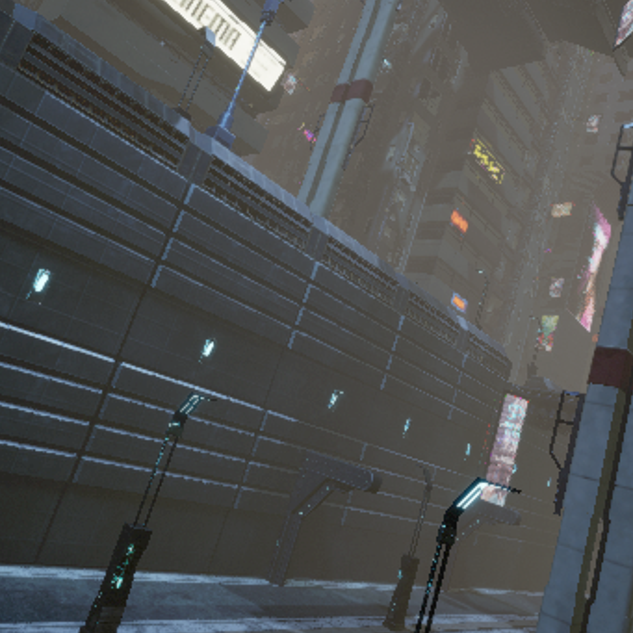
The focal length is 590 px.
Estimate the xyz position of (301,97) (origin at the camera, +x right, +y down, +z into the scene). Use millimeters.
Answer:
(-1083, -20234, 54746)

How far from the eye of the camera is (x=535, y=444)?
38.0 m

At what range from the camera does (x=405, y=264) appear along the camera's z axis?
153 ft

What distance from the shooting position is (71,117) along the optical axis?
16612 mm

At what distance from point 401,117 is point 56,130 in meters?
32.7

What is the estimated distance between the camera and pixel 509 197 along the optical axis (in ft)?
170

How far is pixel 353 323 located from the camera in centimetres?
2494

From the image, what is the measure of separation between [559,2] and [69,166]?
117 feet

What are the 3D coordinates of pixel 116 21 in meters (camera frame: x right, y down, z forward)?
(-9.35, -14.07, 29.01)

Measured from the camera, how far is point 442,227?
152 ft

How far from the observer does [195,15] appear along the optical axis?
3136 cm

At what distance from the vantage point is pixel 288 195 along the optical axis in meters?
23.2

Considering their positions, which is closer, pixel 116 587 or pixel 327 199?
pixel 116 587

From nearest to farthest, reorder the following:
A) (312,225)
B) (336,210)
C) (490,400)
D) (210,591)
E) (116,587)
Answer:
1. (116,587)
2. (210,591)
3. (312,225)
4. (490,400)
5. (336,210)

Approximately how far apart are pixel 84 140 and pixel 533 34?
125 ft

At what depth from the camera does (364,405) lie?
85.9 feet

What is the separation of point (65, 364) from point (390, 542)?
1801 cm

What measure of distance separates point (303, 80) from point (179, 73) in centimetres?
2670

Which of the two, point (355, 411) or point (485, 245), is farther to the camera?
point (485, 245)

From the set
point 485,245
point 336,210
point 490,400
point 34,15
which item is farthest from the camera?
point 485,245

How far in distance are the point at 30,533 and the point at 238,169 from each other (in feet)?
42.1

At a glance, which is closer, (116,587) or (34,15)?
(116,587)

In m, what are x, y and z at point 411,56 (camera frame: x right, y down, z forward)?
(7.69, -20.59, 46.16)
